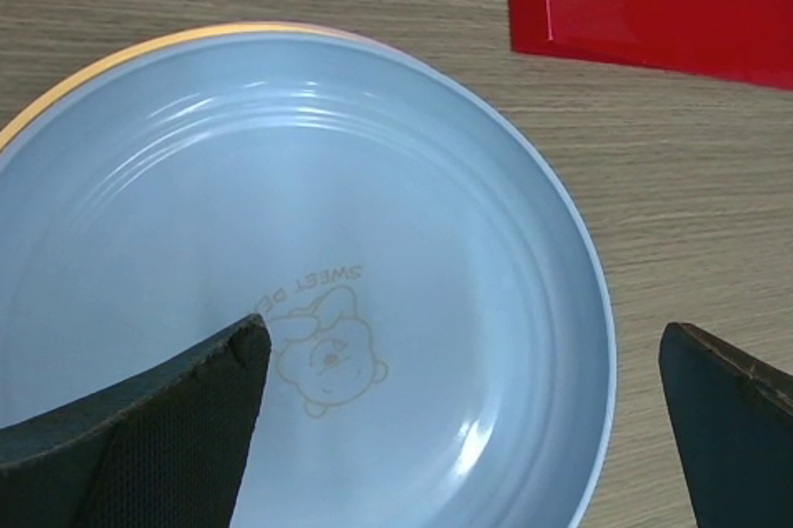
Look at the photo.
Input: Fingertips to the orange-yellow plate at <50, 110>, what's the distance?
A: 129 millimetres B: 188 millimetres
Output: A
Input: Current distance from fingertips to the light blue plate at <200, 215>?
A: 58 millimetres B: 112 millimetres C: 218 millimetres D: 421 millimetres
Output: B
